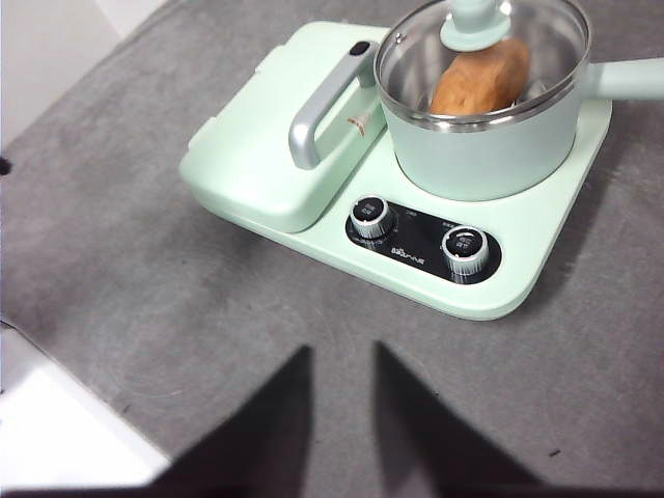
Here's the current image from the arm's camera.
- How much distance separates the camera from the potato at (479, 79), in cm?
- 34.7 centimetres
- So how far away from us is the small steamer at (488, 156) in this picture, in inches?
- 13.4 inches
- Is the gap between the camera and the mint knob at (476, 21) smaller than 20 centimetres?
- Nope
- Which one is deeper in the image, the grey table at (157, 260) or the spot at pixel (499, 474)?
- The grey table at (157, 260)
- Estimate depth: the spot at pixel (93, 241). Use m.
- 0.578 metres
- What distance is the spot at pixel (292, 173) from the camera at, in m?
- 0.414 metres
